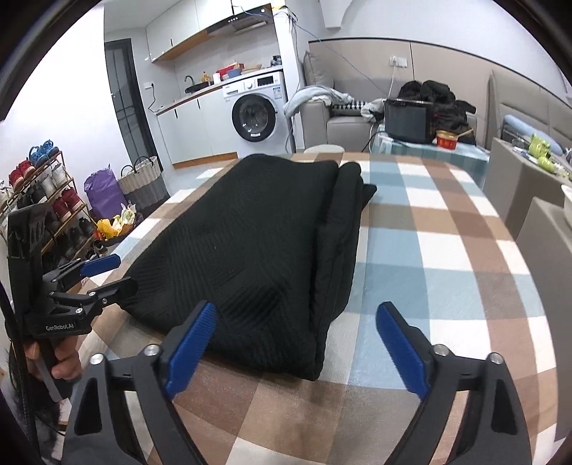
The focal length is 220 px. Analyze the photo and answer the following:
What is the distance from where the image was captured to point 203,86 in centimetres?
225.9

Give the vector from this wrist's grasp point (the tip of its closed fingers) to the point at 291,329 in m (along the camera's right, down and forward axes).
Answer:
(-0.003, 0.020, 0.014)

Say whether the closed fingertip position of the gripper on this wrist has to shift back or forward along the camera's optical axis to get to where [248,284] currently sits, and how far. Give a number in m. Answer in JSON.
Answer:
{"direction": "forward", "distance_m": 0.052}

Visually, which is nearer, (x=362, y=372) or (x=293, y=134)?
(x=362, y=372)

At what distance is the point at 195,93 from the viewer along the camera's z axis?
2.156 m

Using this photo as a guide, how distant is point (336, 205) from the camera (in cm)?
27.0

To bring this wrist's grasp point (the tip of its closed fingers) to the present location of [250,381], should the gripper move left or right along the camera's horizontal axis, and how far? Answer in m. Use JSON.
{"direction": "left", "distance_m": 0.037}

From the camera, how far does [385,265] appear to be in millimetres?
226

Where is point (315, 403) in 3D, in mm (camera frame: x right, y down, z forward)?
(15, 115, 133)

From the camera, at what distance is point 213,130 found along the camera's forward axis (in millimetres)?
2425

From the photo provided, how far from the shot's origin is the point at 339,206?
267mm

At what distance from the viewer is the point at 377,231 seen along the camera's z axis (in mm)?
273

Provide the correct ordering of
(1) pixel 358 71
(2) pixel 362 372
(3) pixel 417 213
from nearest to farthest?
(2) pixel 362 372
(3) pixel 417 213
(1) pixel 358 71

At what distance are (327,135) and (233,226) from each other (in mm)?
1788

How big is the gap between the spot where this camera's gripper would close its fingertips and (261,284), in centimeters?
5.6

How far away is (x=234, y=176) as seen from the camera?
1.155ft

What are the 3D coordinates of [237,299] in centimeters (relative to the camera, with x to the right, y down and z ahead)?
(-4.8, 4.3, 17.3)

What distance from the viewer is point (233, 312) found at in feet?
0.550

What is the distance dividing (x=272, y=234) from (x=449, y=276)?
0.663 feet

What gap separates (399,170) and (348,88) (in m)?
2.463

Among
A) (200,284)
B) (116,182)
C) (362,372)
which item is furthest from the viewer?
(116,182)

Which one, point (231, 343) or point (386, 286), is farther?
point (386, 286)

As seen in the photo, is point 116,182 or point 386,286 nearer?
point 386,286

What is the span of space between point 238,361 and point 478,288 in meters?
0.253

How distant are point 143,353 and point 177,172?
11.537ft

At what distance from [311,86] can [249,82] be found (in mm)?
721

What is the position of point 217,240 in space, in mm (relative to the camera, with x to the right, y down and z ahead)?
(-90, -8, 245)
